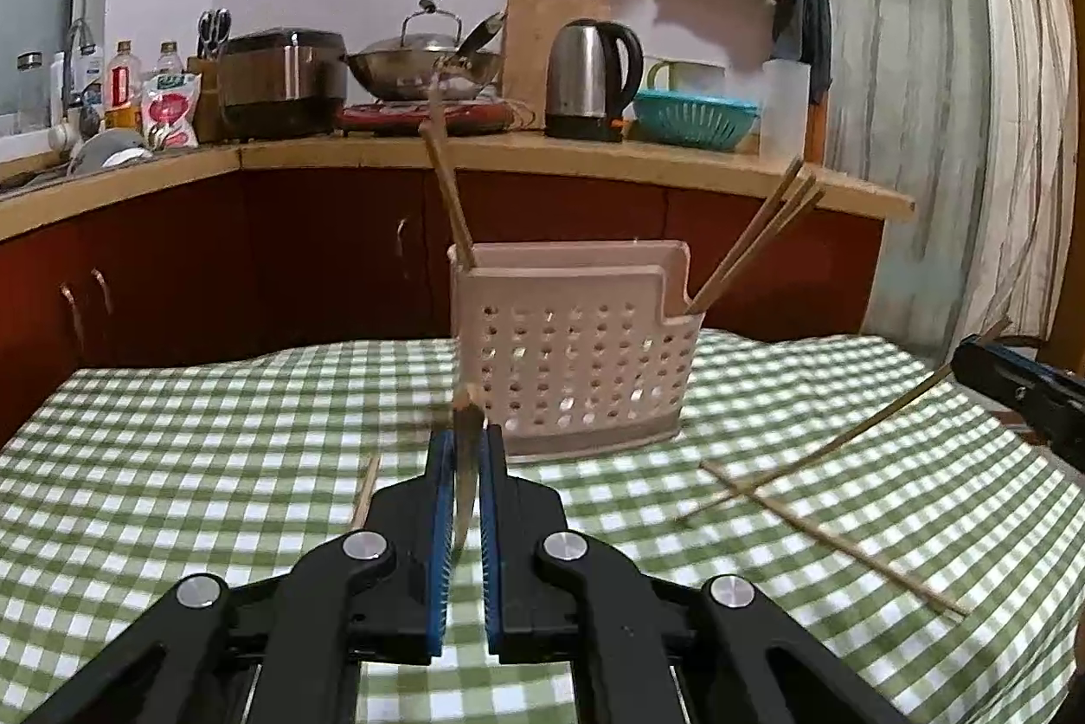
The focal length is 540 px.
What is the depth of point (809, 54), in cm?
91.5
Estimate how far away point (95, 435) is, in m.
0.371
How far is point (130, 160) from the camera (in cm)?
74.2
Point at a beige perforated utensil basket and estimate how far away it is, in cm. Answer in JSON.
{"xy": [575, 339], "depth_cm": 34.3}
